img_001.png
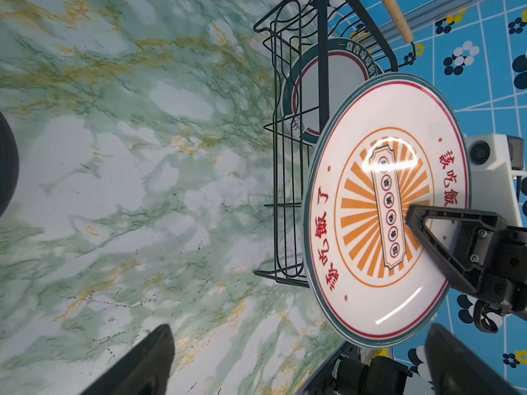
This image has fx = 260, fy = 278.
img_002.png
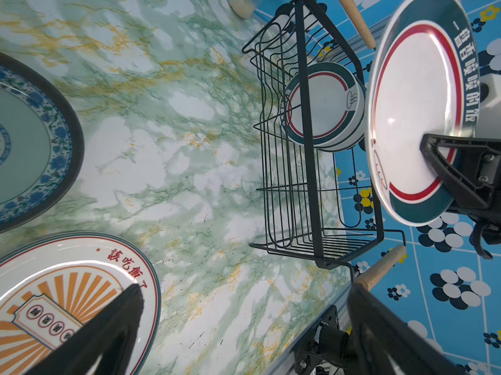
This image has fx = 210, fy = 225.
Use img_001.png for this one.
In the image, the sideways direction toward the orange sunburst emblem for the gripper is right.
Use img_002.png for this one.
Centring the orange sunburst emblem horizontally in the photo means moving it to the right.
